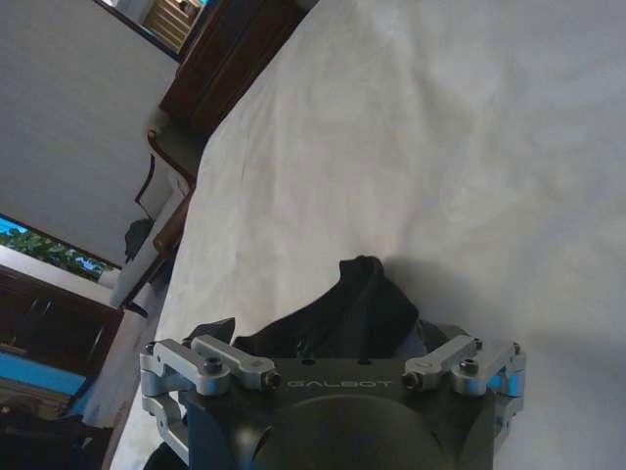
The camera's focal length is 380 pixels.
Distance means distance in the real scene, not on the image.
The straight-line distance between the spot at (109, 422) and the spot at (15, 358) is 5 feet.
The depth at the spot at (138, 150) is 11 feet.
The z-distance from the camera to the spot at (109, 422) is 10 feet.
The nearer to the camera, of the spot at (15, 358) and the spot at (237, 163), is the spot at (237, 163).
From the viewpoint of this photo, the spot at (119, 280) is 11 feet away.
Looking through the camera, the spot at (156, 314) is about 11 feet away.
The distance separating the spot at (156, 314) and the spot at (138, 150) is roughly 5 feet.
